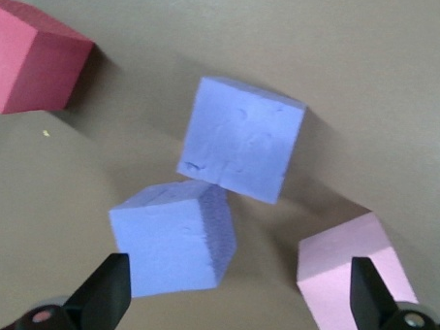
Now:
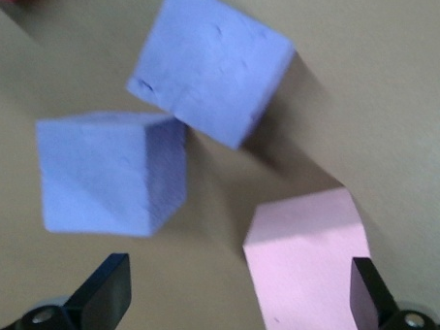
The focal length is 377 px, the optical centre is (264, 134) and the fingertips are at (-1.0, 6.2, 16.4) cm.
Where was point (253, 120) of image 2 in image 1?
[285, 177]
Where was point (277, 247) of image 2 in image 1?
[324, 276]
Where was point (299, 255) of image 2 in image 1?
[344, 281]
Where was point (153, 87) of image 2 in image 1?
[199, 166]
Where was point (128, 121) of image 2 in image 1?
[183, 197]
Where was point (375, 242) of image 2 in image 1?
[406, 255]
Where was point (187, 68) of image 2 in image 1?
[223, 146]
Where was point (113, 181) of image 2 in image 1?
[180, 247]
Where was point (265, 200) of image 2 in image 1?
[305, 235]
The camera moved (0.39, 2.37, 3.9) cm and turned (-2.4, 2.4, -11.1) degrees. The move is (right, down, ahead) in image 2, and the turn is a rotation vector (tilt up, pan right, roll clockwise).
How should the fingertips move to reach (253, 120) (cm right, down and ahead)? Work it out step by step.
In image 1: (285, 177)
Lens distortion: small
Without the rotation = (285, 177) rotated by (2.4, -2.4, 11.1) degrees = (262, 163)
Parallax in y = 163 − 120 = 43 px
Pixels from centre = 163 − 134 = 29 px
Depth = (focal length × move down − pixels from centre × move ahead) / parallax = (377 × 2.37 − 29 × 3.9) / 43 = (893.49 − 113.1) / 43 = 780.39 / 43 = 18.1 cm
Right of the camera = (x − centre x) × depth / focal length = (253 − 264) × 18.1 / 377 = -0.5 cm
Down from the camera = (y − centre y) × depth / focal length = (120 − 134) × 18.1 / 377 = -0.7 cm
Offset = (right, down, depth) − fingertips = (-0.5, -0.7, 18.1) − (-1.0, 6.2, 16.4) = (0.5, -6.9, 1.7) cm
If I closed now, would that point be between the fingertips? no
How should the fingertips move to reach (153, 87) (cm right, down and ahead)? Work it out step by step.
In image 1: (199, 166)
Lens distortion: small
Without the rotation = (199, 166) rotated by (2.4, -2.4, 11.1) degrees = (179, 136)
Parallax in y = 136 − 87 = 49 px
Pixels from centre = 136 − 134 = 2 px
Depth = (focal length × move down − pixels from centre × move ahead) / parallax = (377 × 2.37 − 2 × 3.9) / 49 = (893.49 − 7.8) / 49 = 885.69 / 49 = 18.1 cm
Right of the camera = (x − centre x) × depth / focal length = (153 − 264) × 18.1 / 377 = -5.3 cm
Down from the camera = (y − centre y) × depth / focal length = (87 − 134) × 18.1 / 377 = -2.3 cm
Offset = (right, down, depth) − fingertips = (-5.3, -2.3, 18.1) − (-1.0, 6.2, 16.4) = (-4.3, -8.5, 1.7) cm
If I closed now, would that point be between the fingertips? no
